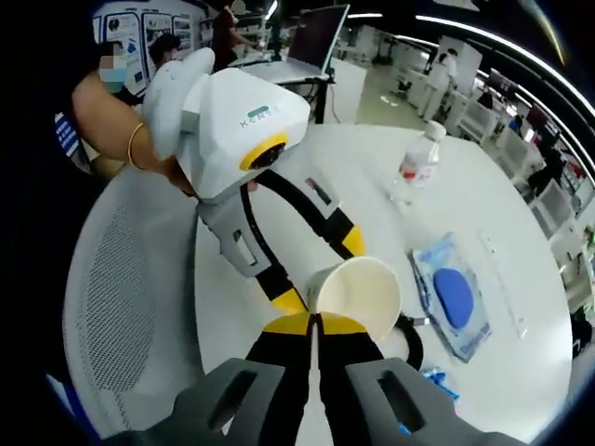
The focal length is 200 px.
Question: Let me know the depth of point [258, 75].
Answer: 16.9 inches

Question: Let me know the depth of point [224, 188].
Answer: 3.9 inches

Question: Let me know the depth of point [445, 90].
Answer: 80.0 inches

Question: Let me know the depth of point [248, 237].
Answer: 5.1 inches

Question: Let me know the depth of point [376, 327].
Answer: 5.5 inches

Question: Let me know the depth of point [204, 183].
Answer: 3.3 inches

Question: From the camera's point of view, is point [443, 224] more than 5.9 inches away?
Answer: yes

